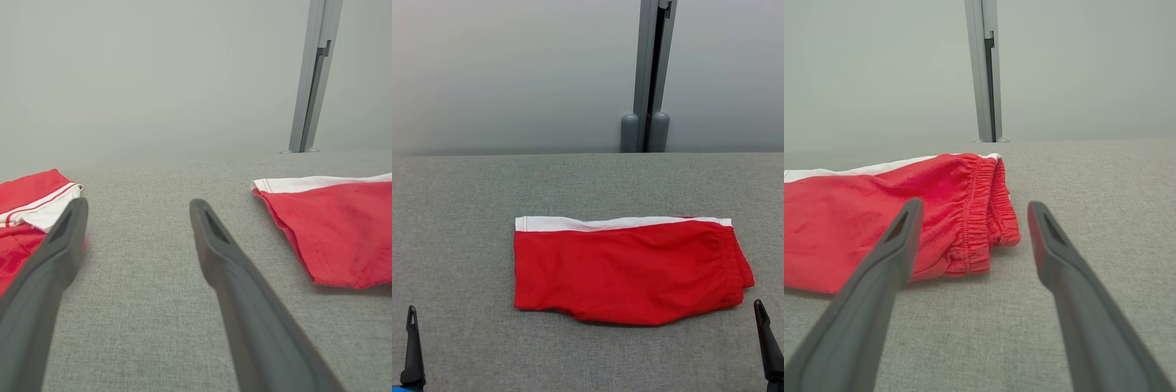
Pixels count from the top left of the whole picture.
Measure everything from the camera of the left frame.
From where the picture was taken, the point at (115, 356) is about 18.0 cm away.
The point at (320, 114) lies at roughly 71.5 cm from the camera.
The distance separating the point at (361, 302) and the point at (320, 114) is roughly 60.1 cm.
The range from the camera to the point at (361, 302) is 21.6 cm.
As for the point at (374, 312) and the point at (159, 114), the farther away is the point at (159, 114).
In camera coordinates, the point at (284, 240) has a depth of 26.8 cm.
